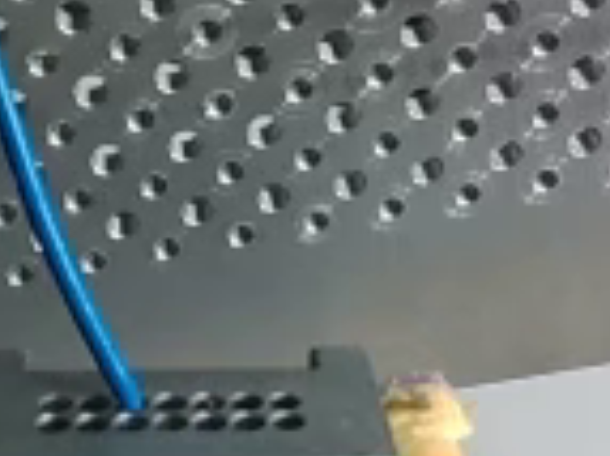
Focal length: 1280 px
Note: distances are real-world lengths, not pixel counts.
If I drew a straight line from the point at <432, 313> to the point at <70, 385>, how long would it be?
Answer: Approximately 24.6 centimeters
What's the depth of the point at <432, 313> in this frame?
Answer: Approximately 35.9 centimeters
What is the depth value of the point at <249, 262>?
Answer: Approximately 33.9 centimeters
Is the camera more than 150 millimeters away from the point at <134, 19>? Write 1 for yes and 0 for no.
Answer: 1
